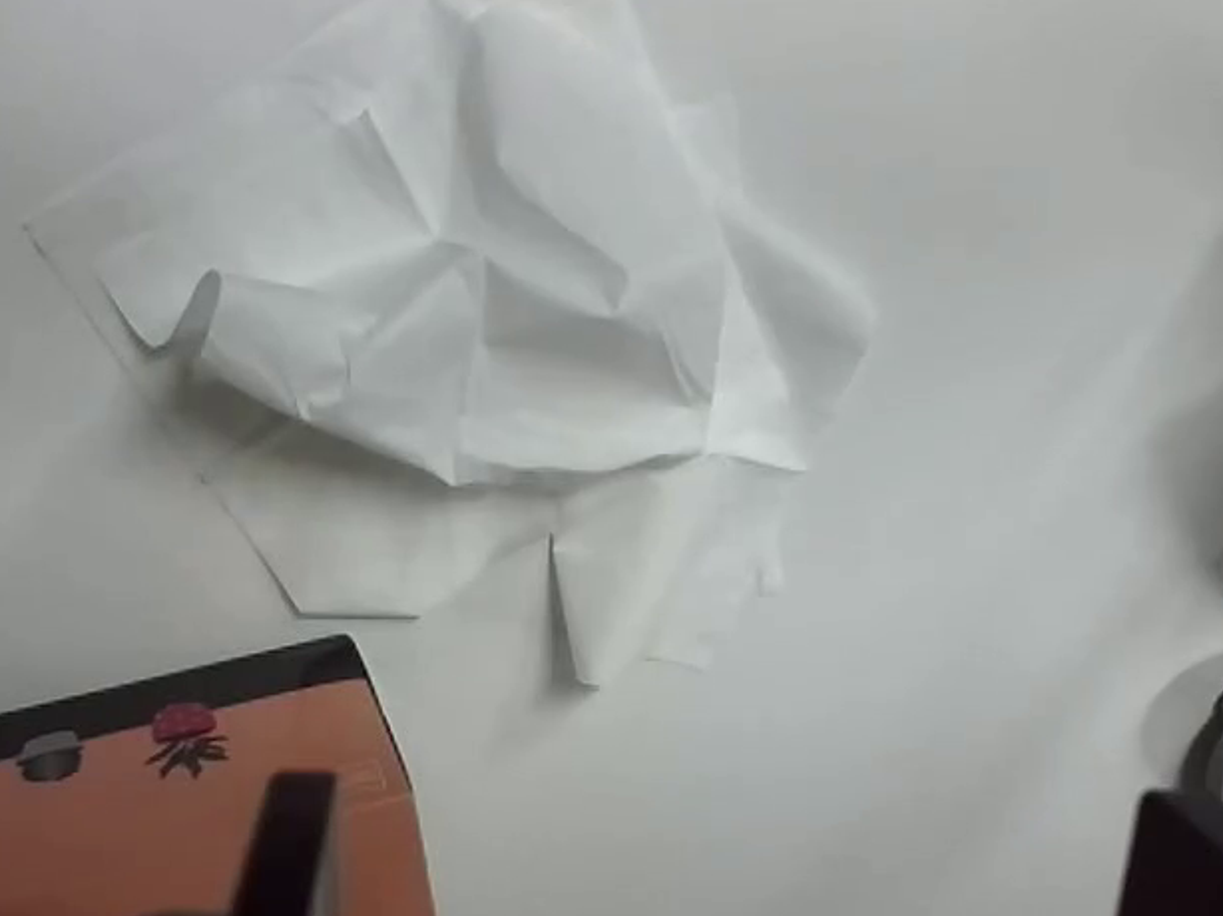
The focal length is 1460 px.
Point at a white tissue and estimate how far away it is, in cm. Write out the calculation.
Pixel: (443, 255)
Opposite edges: (243, 530), (734, 179)
Size in the image = √((734 - 243)² + (530 - 179)²) = 604 px
Real size ≈ 22.7 cm
Distance = focal length · real size / size in the image = 1460 · 22.7 / 604 = 54.9 cm
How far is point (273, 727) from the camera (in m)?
0.541
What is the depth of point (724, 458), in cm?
59.9
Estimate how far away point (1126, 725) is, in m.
0.743
